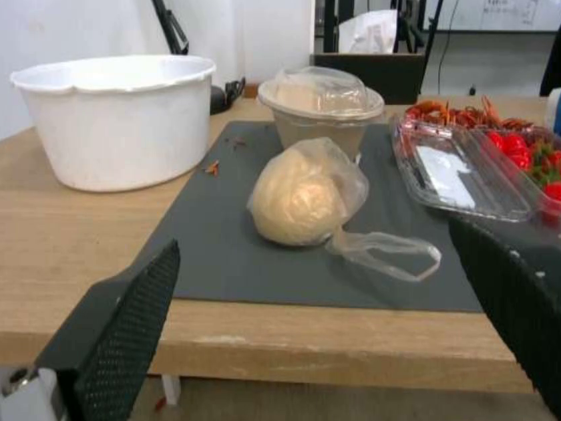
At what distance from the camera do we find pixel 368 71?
66.6 cm

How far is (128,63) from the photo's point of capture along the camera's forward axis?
49.6cm

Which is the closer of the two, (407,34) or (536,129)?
(536,129)

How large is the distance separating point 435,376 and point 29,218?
0.38 metres

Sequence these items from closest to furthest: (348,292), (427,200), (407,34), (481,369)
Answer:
1. (481,369)
2. (348,292)
3. (427,200)
4. (407,34)

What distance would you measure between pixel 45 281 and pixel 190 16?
0.62m

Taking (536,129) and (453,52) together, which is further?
(453,52)

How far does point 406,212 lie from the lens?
0.32m

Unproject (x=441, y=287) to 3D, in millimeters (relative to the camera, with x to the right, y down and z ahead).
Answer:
(117, 42, 234)

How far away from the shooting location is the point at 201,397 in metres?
1.07

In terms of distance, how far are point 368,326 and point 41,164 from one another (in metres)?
0.46

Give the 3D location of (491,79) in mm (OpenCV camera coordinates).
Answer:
(1739, -809, 2645)

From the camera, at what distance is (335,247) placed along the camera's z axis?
25.9 cm

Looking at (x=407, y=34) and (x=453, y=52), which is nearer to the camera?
(x=407, y=34)

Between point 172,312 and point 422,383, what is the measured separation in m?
0.17

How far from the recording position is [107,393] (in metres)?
0.07

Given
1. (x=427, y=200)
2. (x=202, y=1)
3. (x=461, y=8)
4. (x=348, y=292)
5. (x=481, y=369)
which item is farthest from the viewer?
(x=461, y=8)

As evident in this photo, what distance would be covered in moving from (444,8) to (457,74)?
48.9cm

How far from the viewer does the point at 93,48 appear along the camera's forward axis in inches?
30.90

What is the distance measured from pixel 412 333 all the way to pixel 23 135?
2.015 ft

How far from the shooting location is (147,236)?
0.998 feet

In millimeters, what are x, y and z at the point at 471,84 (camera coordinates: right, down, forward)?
(1584, -785, 2667)

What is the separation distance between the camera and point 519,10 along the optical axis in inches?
90.80
